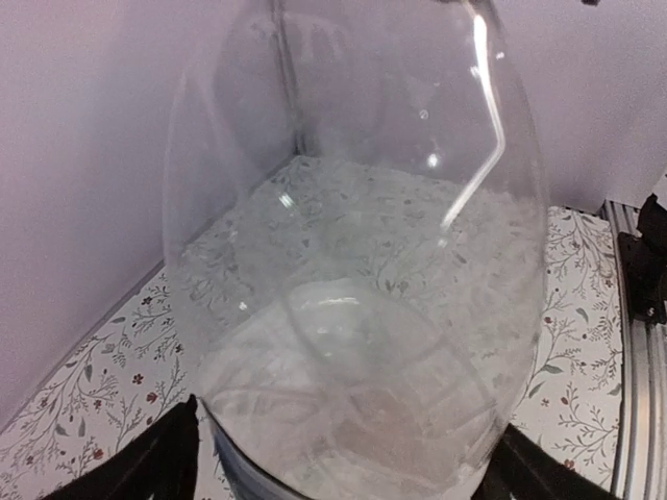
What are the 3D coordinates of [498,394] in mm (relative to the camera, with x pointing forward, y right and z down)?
(342, 187, 165)

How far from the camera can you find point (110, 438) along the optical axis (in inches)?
13.18

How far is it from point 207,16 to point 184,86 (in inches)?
5.81

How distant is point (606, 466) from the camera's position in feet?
0.799

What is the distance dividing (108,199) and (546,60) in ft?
2.518

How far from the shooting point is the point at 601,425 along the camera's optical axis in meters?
0.279

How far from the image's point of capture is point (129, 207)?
0.519m

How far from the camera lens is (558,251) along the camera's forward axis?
49.3 cm

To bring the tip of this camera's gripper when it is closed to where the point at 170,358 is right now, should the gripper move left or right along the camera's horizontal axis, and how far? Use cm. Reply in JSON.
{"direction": "left", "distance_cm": 21.3}

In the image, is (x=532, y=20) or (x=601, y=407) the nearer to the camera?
(x=601, y=407)

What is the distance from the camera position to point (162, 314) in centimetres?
48.8

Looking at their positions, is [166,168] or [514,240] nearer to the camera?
[514,240]

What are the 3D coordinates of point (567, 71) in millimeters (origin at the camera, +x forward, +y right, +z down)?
(479, 418, -307)

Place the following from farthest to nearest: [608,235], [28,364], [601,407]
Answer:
[608,235], [28,364], [601,407]

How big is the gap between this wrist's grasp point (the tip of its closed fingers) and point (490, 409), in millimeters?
313

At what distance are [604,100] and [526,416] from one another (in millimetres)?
552

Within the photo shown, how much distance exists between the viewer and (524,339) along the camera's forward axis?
387 millimetres

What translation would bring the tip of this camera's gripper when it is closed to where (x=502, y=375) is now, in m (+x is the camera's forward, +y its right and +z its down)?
(0.264, 0.198, 0.098)

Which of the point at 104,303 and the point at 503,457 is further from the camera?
the point at 104,303

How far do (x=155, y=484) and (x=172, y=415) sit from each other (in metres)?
0.020

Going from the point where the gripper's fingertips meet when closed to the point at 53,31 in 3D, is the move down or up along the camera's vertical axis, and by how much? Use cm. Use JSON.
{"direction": "up", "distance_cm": 34.0}

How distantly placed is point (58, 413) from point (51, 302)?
16.4 centimetres

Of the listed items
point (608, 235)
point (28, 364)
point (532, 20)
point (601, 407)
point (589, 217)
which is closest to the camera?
point (601, 407)

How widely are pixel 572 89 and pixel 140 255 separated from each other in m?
0.822

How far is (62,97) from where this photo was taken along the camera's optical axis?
0.366 meters

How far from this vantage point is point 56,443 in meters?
0.321

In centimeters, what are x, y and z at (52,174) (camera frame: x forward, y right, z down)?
(38.5, -38.7, -9.9)
